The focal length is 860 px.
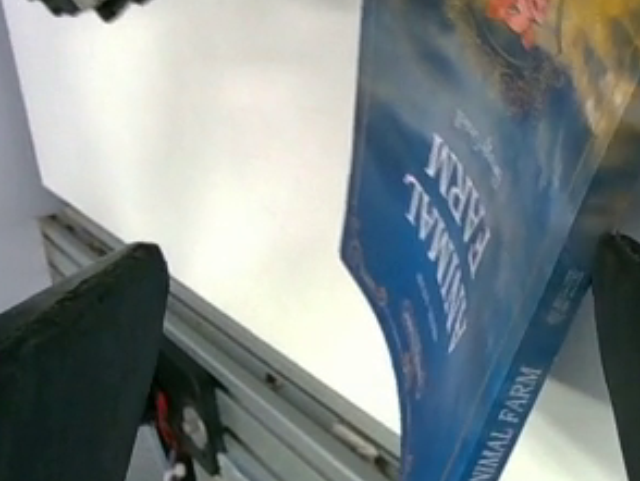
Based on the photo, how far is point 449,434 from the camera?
0.613 ft

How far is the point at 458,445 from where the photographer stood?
180 mm

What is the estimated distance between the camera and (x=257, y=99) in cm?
36.1

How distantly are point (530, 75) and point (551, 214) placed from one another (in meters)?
0.032

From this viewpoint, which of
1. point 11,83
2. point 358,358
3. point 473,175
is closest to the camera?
point 473,175

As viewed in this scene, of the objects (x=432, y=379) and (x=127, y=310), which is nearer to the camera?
(x=127, y=310)

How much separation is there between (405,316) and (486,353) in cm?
5.9

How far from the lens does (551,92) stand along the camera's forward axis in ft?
0.517

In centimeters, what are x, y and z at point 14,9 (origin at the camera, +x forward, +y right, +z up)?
(73.6, -25.7, 19.6)

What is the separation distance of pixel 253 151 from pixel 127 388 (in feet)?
0.838

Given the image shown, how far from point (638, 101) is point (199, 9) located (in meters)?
0.294

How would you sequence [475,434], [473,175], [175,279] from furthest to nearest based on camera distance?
[175,279] → [473,175] → [475,434]

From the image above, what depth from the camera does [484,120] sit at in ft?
0.619

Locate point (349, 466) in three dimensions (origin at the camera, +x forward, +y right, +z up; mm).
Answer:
(388, 14, -98)

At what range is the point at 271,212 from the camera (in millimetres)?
382

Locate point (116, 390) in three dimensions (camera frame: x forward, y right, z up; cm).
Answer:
(12.8, -2.8, -2.1)

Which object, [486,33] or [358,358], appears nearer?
[486,33]

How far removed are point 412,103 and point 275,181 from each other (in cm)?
14.9

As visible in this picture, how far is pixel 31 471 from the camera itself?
0.337 feet

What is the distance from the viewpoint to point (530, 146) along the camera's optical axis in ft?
0.545

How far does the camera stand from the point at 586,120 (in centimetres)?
14.4

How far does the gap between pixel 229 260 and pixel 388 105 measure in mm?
219

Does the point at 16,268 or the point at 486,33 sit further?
the point at 16,268
